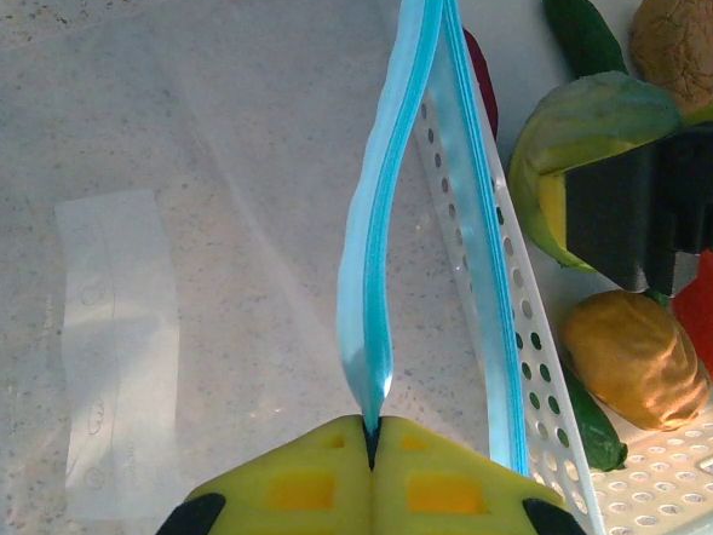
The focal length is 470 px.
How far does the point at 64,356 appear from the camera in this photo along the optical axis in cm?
22.2

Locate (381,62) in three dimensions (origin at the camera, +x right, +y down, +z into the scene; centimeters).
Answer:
(1.6, -12.5, 28.8)

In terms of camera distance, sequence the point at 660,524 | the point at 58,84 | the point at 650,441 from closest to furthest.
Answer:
the point at 660,524, the point at 58,84, the point at 650,441

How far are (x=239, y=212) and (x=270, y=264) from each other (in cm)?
3.2

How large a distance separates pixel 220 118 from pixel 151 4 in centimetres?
7.3

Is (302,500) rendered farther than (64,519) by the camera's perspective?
No

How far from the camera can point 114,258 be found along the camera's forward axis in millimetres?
234

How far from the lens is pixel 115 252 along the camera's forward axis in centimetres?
23.5

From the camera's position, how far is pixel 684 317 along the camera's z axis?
300 mm

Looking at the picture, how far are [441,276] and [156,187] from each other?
163 mm

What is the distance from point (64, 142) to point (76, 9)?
0.074 metres

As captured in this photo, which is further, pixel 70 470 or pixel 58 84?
pixel 58 84

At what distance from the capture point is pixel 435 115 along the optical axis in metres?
0.254

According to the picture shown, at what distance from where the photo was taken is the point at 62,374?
22.1 cm

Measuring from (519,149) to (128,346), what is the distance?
221 millimetres

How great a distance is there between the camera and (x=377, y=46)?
0.949ft

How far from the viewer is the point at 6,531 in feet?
0.677

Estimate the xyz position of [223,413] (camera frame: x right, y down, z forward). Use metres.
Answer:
(-0.067, 0.073, 0.236)

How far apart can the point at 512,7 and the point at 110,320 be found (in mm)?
313

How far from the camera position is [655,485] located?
9.23 inches

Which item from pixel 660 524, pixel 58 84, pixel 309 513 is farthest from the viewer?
pixel 58 84

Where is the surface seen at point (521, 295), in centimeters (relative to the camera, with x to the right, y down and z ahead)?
(7.4, 1.3, 20.9)

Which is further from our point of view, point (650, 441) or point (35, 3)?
point (650, 441)
